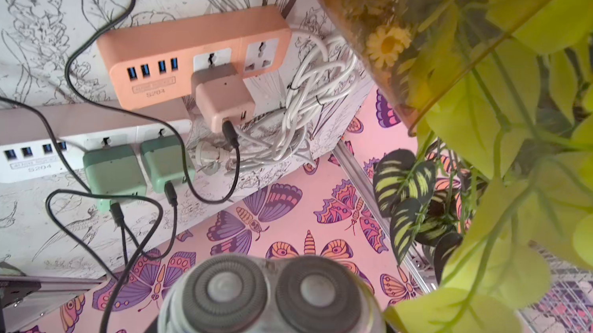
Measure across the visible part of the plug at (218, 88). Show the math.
Physical size ≈ 5.1 cm
Opposite edges: (208, 68), (236, 124)
Size in pixels = sqrt((236 - 208)^2 + (124 - 68)^2) = 63 px
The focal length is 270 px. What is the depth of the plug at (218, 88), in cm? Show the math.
Distance = focal length * physical size / size in pixels = 270 * 5.1 / 63 = 21.9 cm
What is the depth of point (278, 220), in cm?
76.4
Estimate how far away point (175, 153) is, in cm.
26.7
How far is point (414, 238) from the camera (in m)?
0.253
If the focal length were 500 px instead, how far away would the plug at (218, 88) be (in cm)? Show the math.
Distance = focal length * physical size / size in pixels = 500 * 5.1 / 63 = 40.5 cm
